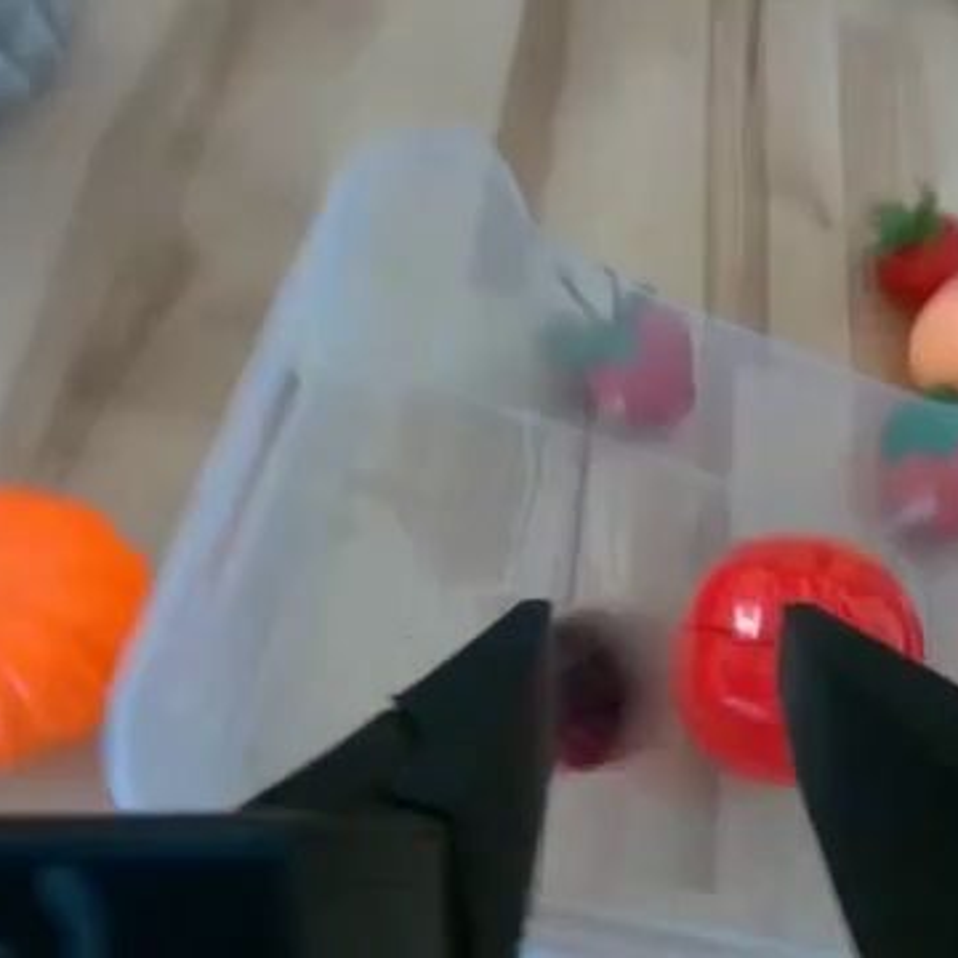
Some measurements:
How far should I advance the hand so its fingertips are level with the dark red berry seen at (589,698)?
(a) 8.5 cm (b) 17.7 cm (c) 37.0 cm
(a)
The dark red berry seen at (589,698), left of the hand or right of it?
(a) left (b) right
(a)
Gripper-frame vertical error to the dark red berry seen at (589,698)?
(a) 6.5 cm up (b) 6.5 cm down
(b)
